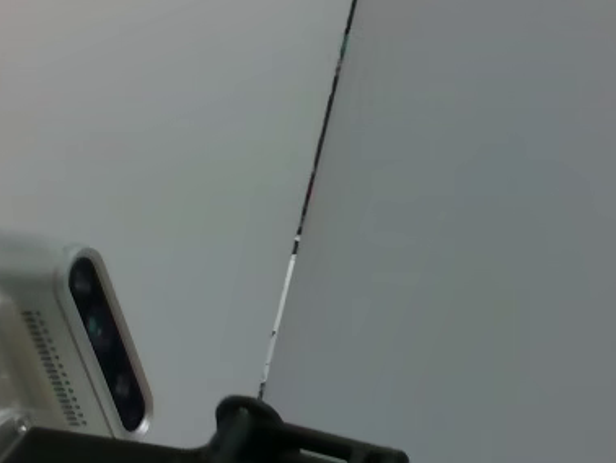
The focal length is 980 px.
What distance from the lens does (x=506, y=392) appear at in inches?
25.47

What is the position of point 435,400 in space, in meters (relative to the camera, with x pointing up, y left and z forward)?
(-0.121, -0.091, 0.698)

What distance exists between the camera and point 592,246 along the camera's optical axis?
62.5 centimetres

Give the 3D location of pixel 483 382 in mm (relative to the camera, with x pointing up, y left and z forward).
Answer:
(-103, -120, 666)

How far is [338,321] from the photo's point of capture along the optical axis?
820mm

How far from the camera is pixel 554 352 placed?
623mm

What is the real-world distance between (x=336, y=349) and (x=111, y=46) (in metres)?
0.31

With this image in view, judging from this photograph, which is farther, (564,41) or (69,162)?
(69,162)

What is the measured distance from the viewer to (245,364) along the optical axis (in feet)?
2.86

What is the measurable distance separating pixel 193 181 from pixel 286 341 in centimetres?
16.2

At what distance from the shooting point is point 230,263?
0.87 meters

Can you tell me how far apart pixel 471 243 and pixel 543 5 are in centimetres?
18.3

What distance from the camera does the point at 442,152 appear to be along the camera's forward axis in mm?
772

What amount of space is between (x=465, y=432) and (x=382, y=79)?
341 mm

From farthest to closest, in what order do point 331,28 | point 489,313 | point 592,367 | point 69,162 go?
point 331,28
point 69,162
point 489,313
point 592,367

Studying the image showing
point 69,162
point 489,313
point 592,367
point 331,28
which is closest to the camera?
point 592,367

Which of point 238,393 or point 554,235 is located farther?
point 238,393

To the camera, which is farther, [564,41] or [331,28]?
[331,28]

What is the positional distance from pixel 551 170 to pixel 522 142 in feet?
0.13

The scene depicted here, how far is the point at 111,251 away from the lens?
818 millimetres

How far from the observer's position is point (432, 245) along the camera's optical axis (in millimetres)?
750

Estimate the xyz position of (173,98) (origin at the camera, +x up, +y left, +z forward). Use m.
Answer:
(0.111, 0.113, 0.846)

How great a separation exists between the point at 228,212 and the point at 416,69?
0.666 feet
